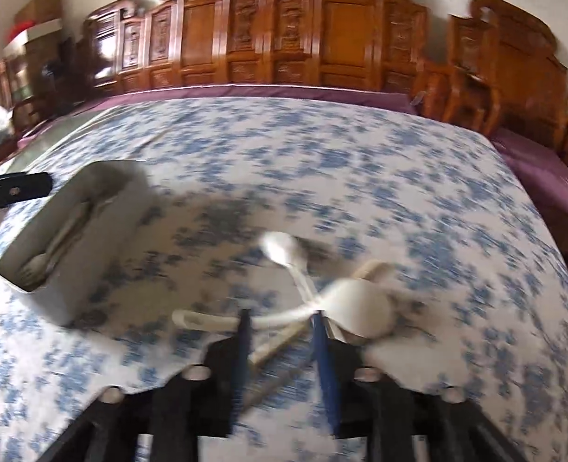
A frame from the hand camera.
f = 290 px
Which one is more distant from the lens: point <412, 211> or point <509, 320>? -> Point <412, 211>
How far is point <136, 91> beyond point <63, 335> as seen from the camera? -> 116.1 cm
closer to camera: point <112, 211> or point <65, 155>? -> Point <112, 211>
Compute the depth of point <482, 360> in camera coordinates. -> 17.8 cm
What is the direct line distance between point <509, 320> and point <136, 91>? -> 181.1 cm
